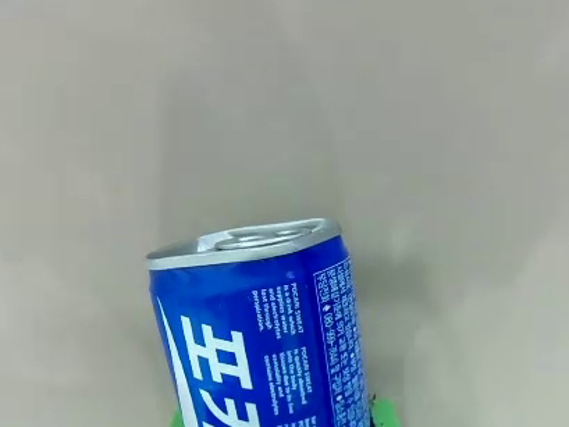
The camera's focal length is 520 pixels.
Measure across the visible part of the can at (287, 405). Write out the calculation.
Actual span ≈ 4.2 cm
Endpoints: (183, 419), (365, 396)
Span in pixels = √((365 − 183)² + (419 − 396)²) = 183 px
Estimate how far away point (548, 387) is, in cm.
17.7
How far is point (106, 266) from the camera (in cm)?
16.9
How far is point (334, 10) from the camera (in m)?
0.152
